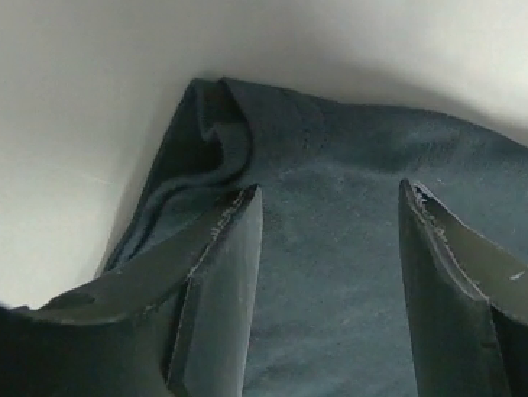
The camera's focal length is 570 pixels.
Do you know how far the fingertips are from the black cloth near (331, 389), in mm? Roughly is fine.
110 mm.

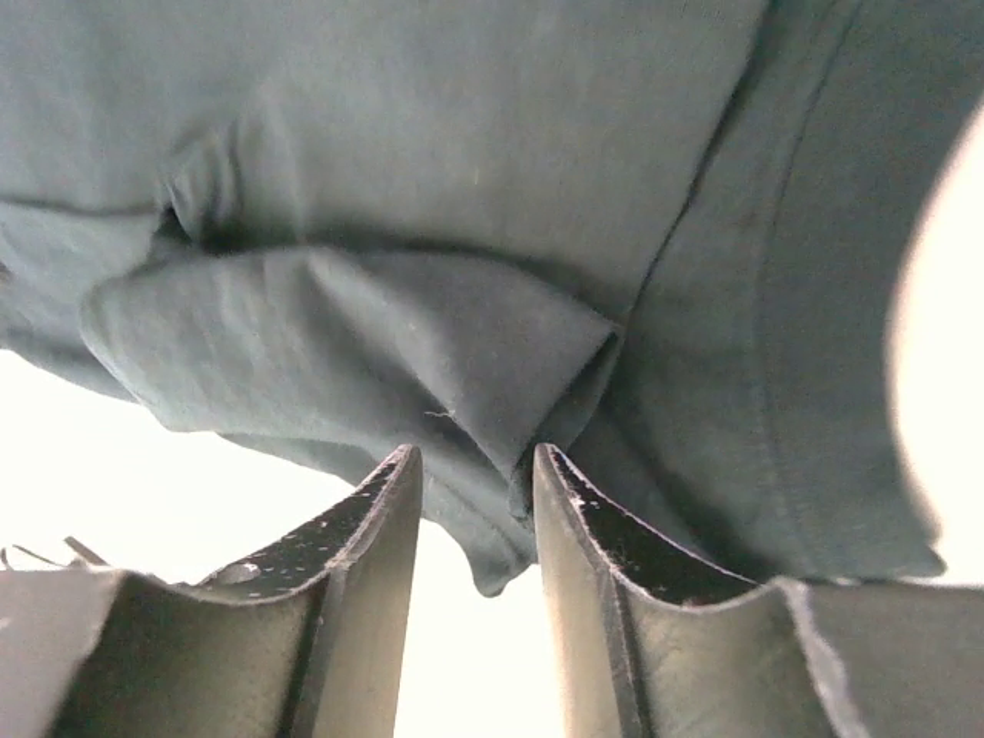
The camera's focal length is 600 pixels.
Do you know how far the fingertips are from the black cloth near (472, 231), in mm? Roughly is fine.
66 mm.

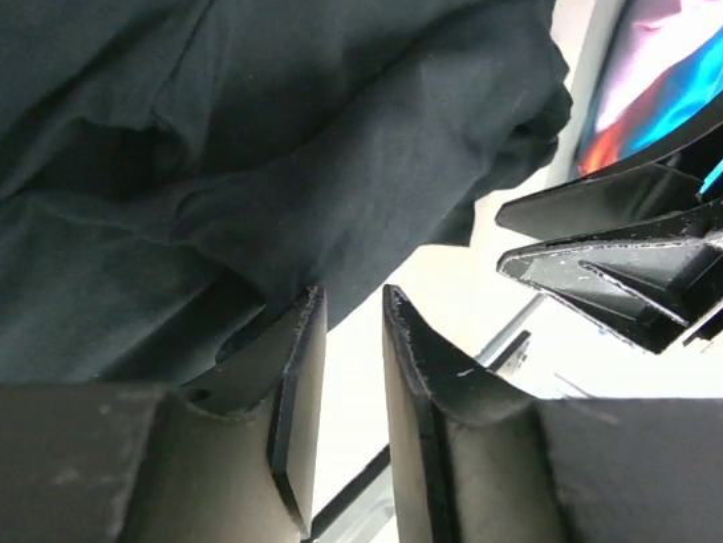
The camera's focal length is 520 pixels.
Do you know how far the fingertips are from the black cloth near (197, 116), in mm? Roughly is fine.
65 mm.

